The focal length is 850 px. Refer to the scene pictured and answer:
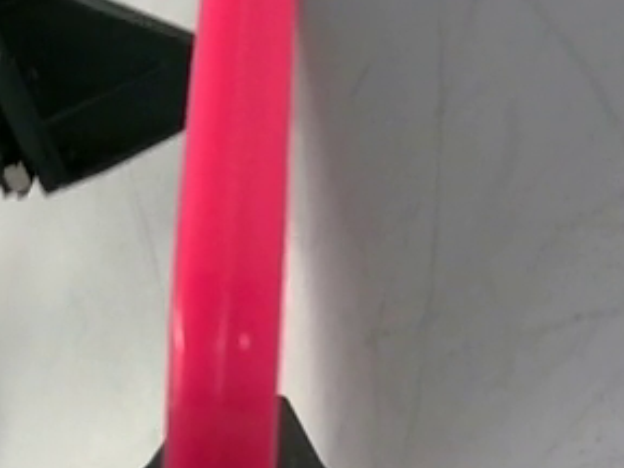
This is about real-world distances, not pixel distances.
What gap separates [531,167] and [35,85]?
17.3 cm

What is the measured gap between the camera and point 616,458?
0.845 feet

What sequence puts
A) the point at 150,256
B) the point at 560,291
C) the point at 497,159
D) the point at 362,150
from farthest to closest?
the point at 150,256, the point at 362,150, the point at 497,159, the point at 560,291

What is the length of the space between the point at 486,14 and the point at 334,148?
0.085 m

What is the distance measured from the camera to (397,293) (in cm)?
33.6

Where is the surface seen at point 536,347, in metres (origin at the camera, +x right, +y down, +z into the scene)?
(0.074, 0.038, 0.286)

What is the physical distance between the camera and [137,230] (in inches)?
19.42

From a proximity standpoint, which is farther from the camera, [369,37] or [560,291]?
[369,37]

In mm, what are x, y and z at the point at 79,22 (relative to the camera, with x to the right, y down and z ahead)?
(-78, -70, 283)

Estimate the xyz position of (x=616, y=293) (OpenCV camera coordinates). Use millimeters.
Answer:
(95, 19, 272)

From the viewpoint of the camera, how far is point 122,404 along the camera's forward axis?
0.463 metres

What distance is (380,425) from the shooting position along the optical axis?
0.326m

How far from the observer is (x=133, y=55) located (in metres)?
0.293

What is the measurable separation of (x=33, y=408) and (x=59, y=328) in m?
0.058

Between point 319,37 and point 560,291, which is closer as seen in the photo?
point 560,291

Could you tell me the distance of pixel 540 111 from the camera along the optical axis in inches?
12.18

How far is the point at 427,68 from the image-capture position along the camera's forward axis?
1.165 ft

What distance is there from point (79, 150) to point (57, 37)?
38 millimetres

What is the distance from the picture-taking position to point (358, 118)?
377 mm

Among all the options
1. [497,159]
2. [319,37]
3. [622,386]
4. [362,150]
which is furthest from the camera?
[319,37]

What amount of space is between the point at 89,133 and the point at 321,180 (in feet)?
0.406

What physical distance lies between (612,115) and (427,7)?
105 millimetres

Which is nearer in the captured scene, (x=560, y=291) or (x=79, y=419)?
(x=560, y=291)
